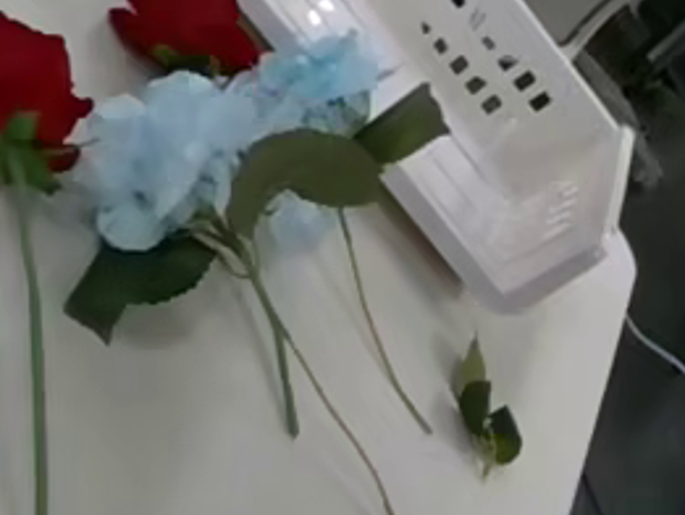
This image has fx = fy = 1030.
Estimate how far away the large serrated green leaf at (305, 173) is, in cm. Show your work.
Physical size ≈ 7.0 cm
Endpoints: (232, 194), (371, 155)
Size in pixels = √((371 − 232)² + (194 − 155)²) = 144 px
Depth = focal length × physical size ÷ size in pixels = 1030 × 7.0 ÷ 144 = 50.1 cm
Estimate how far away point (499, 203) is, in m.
0.963
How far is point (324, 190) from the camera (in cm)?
51.1
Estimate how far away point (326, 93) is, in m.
0.528
